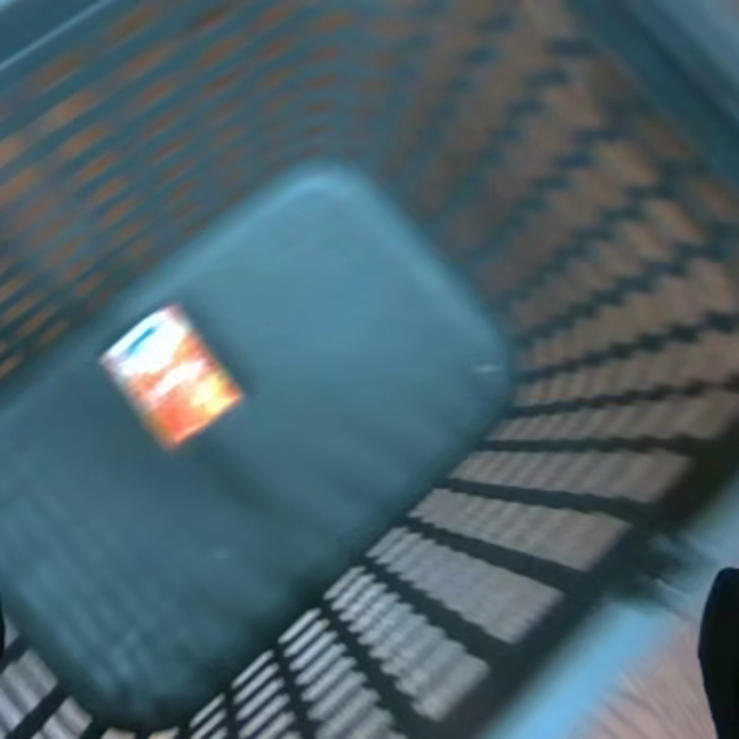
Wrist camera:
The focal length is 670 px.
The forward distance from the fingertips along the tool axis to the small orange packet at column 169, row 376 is 31.6 centimetres.
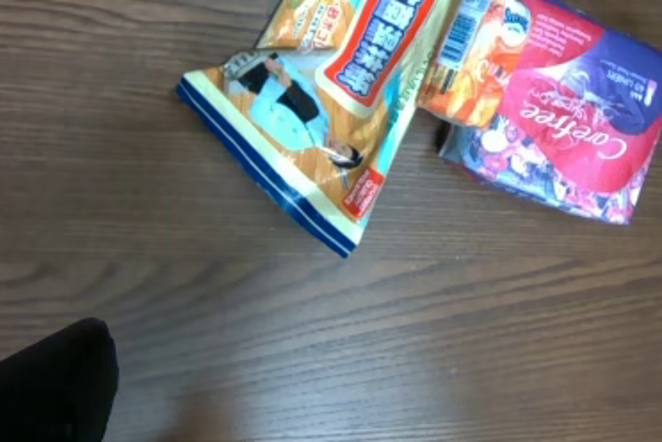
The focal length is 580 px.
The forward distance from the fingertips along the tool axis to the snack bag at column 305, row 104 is 24.0 centimetres.
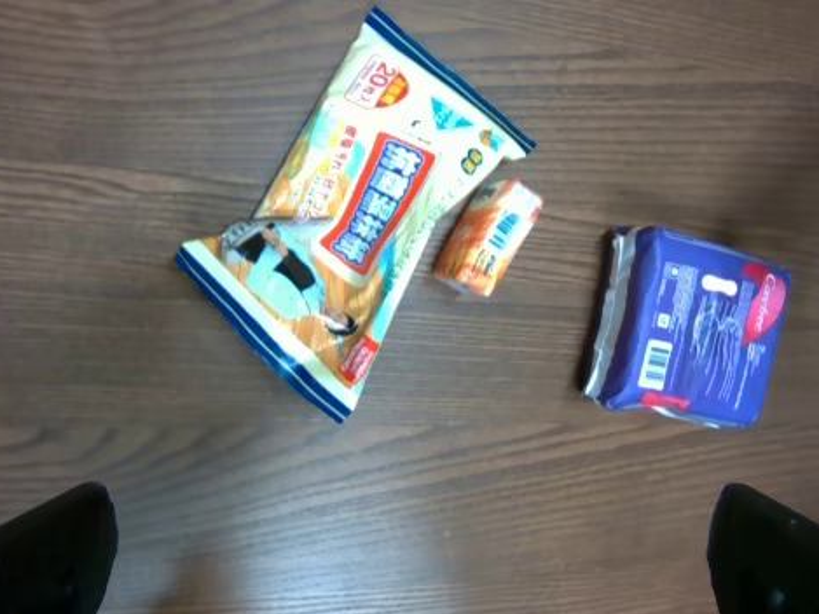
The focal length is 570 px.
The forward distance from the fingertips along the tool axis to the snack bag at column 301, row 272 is 23.9 centimetres.
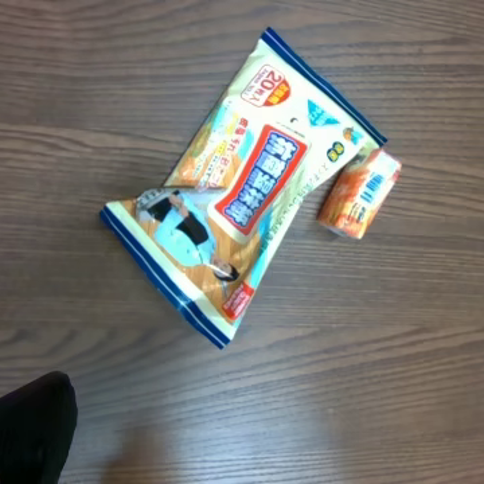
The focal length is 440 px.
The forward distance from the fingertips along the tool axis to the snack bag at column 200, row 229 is 22.9 centimetres.
